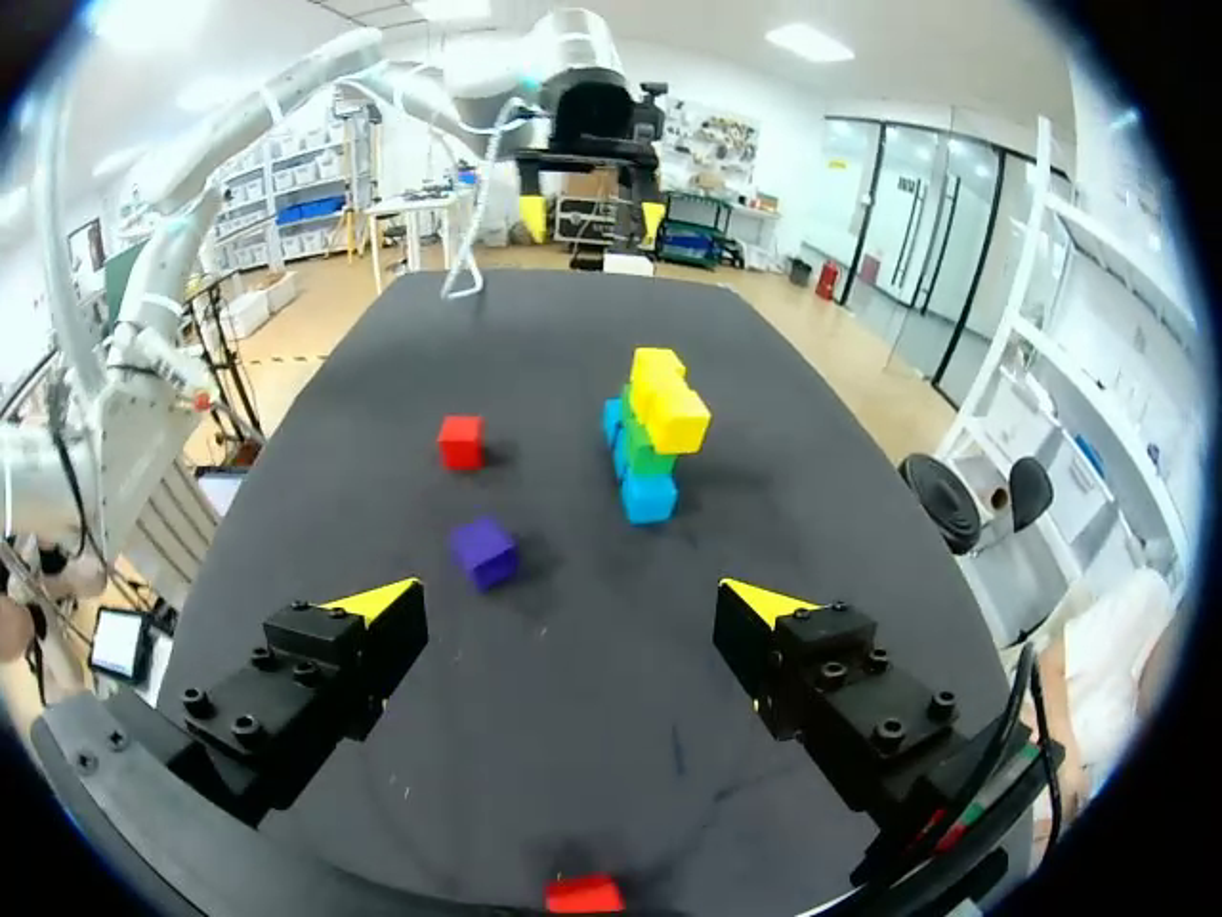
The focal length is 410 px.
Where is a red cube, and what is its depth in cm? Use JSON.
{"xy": [461, 438], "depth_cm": 29.7}
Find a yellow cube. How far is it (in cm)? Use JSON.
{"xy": [676, 421], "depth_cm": 24.7}
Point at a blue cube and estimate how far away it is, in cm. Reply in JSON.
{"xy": [652, 497], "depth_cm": 27.4}
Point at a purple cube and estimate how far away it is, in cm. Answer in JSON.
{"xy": [482, 545], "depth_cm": 22.6}
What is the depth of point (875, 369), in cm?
253.0
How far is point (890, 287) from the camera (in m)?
3.033
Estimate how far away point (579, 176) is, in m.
3.241
